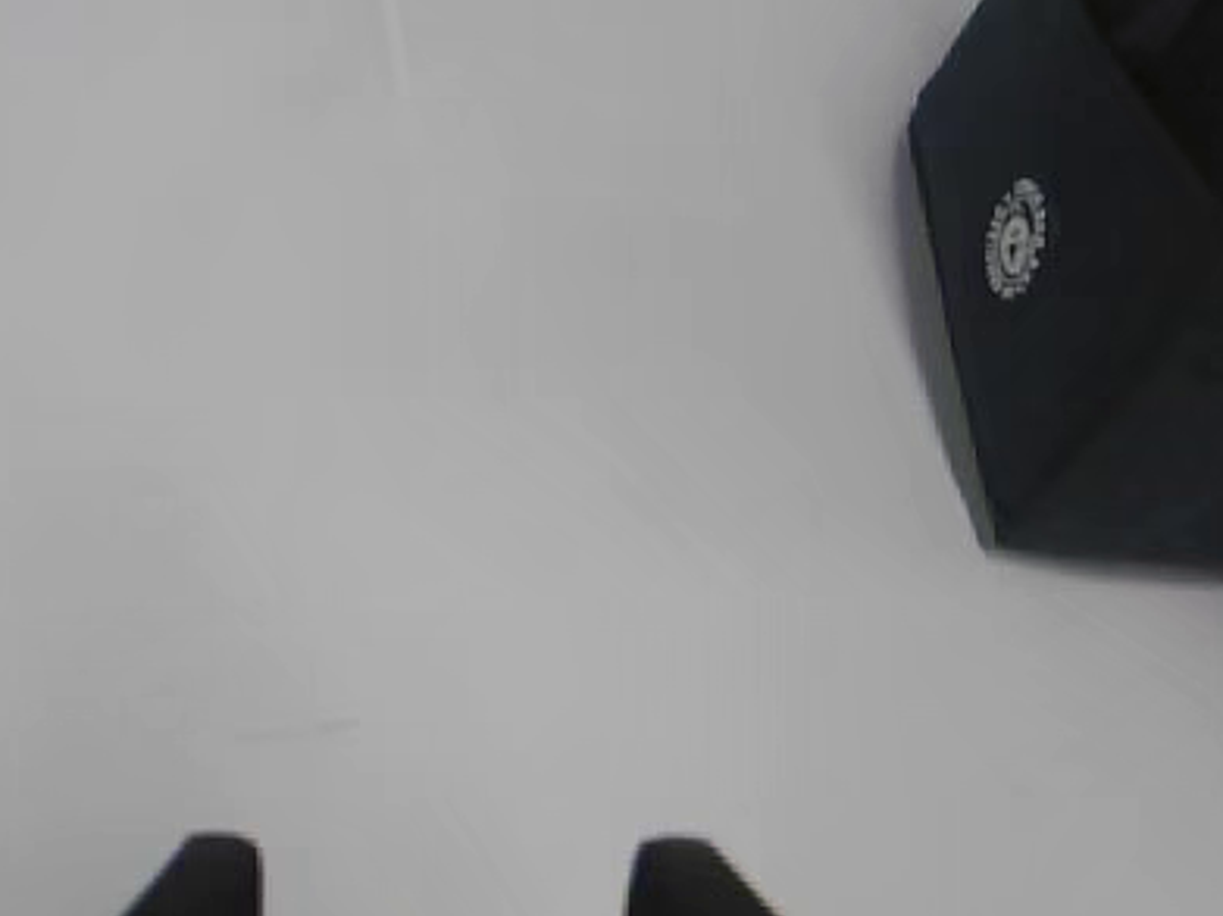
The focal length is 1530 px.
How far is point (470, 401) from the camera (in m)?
0.49
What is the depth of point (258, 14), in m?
0.66
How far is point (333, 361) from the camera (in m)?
0.51
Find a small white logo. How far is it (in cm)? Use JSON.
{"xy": [1018, 236], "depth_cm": 42.8}
